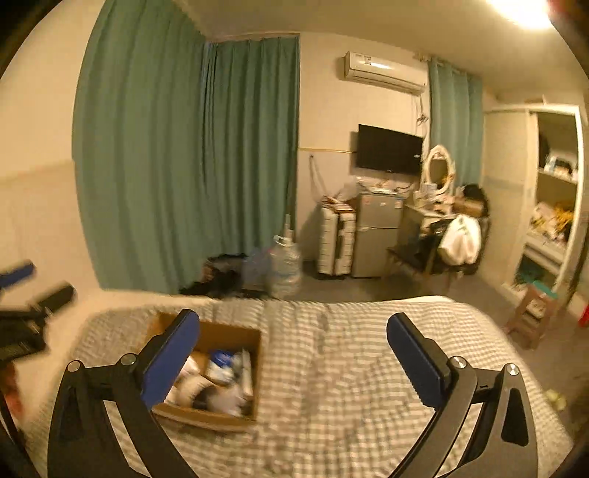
Depth order question: does the spot at pixel x=355, y=339 come after the spot at pixel x=333, y=429 going away from the camera? Write 1 for yes and 0 for no.

1

How far from the camera would you say the spot at pixel x=327, y=385 is in mm? Tell me briefly.

426 mm.

Tell me how far it is between the spot at pixel x=221, y=392 and the spot at pixel x=304, y=426. [mm] Answer in a sentence.

I get 169 mm.

Give me the difference in range between the spot at pixel x=374, y=319 and the spot at pixel x=221, y=392, the first being farther. [mm] Answer in a sentence.

My estimate is 215 mm.

In terms of distance to the camera, which is greater: the spot at pixel x=304, y=426 or the spot at pixel x=366, y=361? Answer in a sentence.

The spot at pixel x=366, y=361 is further.

How far is the spot at pixel x=374, y=319 to the spot at pixel x=327, y=385 in mm? Tell me briefly.

Roughly 222 mm.

